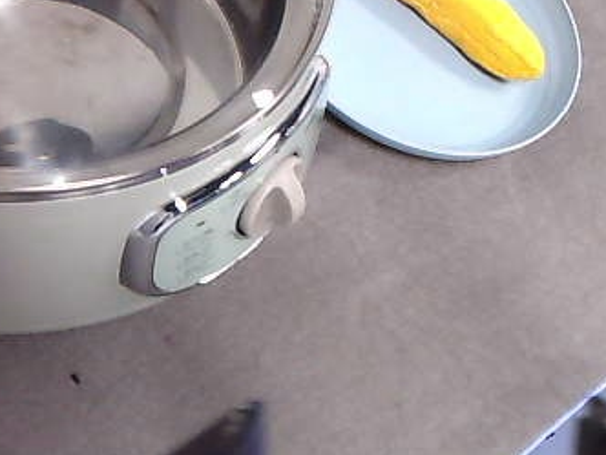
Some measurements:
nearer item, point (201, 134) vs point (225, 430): point (225, 430)
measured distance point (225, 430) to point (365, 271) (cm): 32.0
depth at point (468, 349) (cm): 42.6
